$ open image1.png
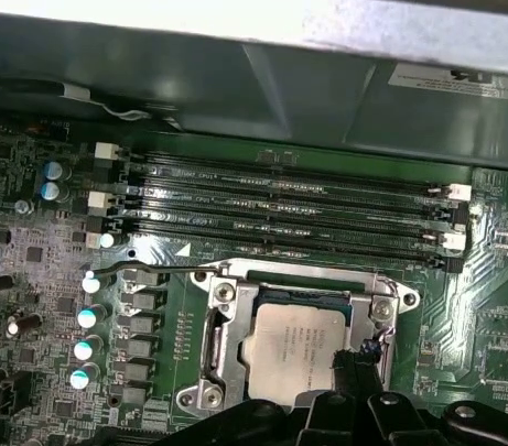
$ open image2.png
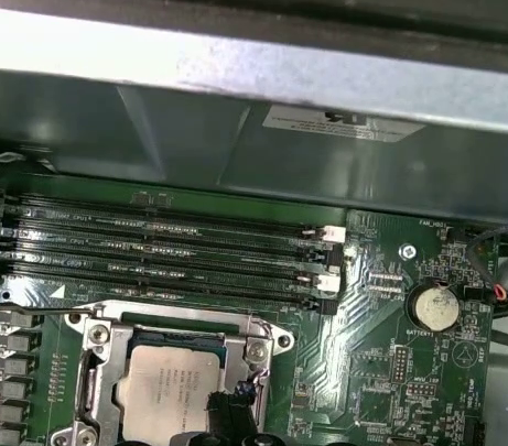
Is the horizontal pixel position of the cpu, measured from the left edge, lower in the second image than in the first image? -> Yes.
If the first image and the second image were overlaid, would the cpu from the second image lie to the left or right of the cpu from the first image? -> Left.
